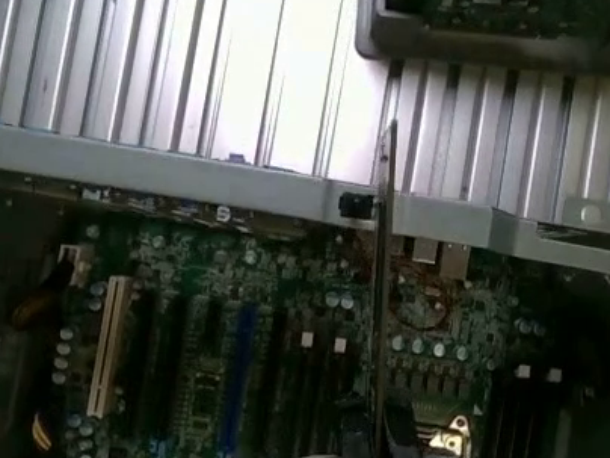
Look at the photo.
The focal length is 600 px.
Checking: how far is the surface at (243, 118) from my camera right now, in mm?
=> 397 millimetres
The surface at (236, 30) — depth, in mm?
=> 402 millimetres
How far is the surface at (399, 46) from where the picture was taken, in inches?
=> 15.5 inches
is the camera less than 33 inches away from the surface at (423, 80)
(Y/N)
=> Y
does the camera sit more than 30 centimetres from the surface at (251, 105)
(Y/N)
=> Y
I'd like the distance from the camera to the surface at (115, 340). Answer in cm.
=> 36.2 centimetres
